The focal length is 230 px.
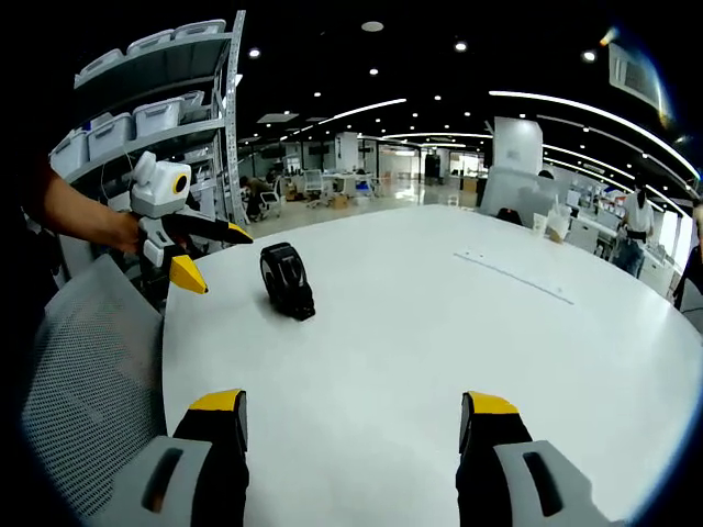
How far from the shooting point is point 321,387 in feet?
0.671

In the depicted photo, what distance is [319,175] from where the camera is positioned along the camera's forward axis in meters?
4.863

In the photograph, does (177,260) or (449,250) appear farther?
(449,250)

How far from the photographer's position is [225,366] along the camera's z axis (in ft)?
0.735

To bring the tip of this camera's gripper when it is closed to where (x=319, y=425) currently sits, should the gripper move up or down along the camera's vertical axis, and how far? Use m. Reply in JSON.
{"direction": "down", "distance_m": 0.061}

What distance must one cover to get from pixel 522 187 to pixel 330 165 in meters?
5.132

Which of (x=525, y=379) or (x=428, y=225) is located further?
(x=428, y=225)

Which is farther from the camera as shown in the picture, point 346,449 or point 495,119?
point 495,119

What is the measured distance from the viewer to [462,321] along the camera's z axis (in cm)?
27.7

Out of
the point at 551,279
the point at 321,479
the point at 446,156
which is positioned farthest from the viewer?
the point at 446,156

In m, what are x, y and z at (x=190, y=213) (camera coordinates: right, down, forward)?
(-0.226, -0.091, 0.251)

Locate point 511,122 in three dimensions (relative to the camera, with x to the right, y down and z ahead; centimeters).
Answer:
(315.9, -319.6, 309.0)

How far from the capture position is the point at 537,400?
155mm

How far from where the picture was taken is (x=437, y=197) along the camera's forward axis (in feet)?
14.581

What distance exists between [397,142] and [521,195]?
16.026ft

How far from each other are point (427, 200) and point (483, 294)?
14.814 feet

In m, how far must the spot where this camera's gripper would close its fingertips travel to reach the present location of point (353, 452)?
0.074

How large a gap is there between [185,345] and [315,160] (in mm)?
5800

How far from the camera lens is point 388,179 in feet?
15.456

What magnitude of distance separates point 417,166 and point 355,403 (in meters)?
5.604

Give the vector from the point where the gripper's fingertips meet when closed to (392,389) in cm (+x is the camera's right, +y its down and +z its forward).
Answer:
(3.1, 4.0, 7.3)

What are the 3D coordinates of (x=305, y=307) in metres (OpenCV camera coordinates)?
(-0.066, 0.038, 0.305)

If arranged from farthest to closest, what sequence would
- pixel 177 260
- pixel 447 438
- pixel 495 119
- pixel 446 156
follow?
pixel 446 156 → pixel 495 119 → pixel 177 260 → pixel 447 438

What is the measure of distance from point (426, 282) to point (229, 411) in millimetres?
340

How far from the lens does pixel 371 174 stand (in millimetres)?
4783

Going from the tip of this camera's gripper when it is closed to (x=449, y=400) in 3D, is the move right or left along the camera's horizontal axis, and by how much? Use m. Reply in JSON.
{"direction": "right", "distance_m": 0.082}

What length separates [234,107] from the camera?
2.437 feet
